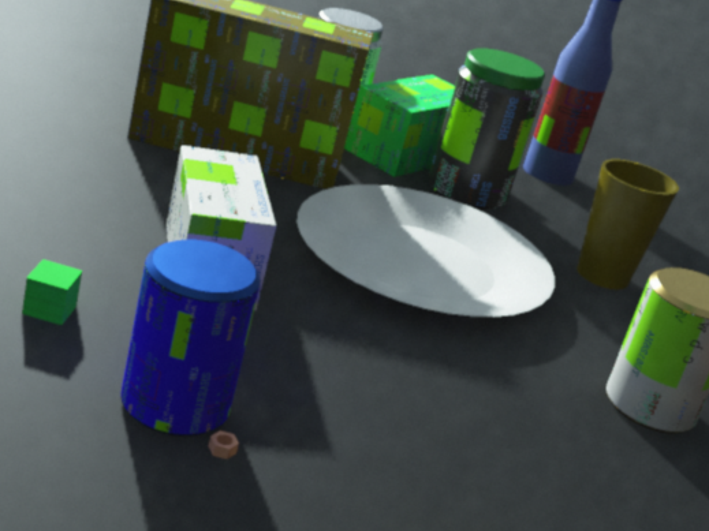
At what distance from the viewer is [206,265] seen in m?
0.740

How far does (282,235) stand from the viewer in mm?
1052

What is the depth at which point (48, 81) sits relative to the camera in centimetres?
124.0

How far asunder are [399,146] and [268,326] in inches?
14.79

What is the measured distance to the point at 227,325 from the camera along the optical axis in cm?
72.6

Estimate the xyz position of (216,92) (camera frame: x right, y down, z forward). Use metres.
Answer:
(-0.134, -0.169, 1.127)

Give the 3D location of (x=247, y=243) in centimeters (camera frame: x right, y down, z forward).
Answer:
(-8.2, -1.7, 89.2)

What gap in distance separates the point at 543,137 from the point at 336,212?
33.5 cm

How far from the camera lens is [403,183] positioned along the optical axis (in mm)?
1226

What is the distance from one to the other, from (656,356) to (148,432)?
384mm

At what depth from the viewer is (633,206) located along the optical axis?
42.12 inches

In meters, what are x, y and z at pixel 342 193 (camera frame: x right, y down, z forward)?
(-0.012, -0.070, 1.120)

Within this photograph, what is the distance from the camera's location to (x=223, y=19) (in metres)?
1.094

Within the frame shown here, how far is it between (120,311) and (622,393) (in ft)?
1.280

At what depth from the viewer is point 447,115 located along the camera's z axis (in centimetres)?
120.2

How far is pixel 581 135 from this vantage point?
130.7 centimetres
